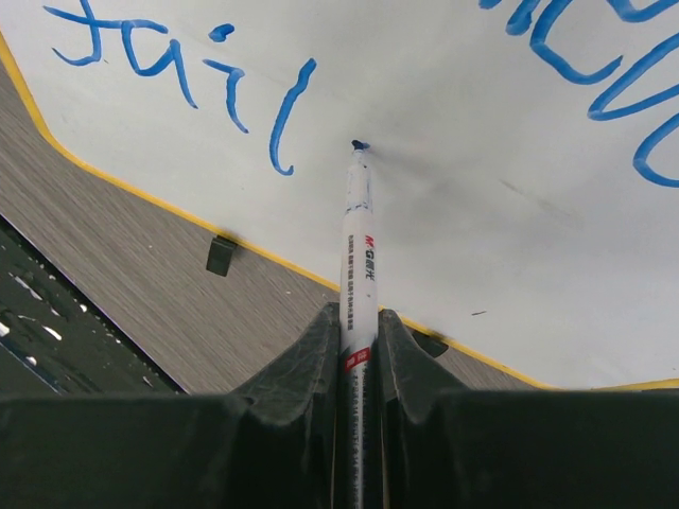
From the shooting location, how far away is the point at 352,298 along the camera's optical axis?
0.12 m

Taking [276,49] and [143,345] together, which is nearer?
[276,49]

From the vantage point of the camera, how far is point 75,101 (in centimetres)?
21.1

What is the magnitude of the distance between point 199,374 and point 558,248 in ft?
0.84

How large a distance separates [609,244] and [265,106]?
5.17 inches

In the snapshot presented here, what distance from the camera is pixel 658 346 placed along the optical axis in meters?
0.20

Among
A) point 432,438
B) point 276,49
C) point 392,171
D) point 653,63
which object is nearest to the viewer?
point 432,438

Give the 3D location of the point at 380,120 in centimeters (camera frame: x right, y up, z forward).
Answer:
(1.3, 4.3, 14.9)

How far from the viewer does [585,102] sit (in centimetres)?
11.4

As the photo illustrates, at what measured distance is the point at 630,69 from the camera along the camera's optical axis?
10.2cm

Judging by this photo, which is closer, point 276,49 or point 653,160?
point 653,160

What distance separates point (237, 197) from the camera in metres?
0.23

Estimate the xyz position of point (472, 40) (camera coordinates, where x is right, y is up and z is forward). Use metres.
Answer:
(0.033, 0.053, 0.113)

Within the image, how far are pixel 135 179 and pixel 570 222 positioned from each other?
21.9cm

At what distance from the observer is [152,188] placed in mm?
260

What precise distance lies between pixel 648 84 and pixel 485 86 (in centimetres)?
3.9

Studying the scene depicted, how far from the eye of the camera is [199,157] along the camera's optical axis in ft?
0.70
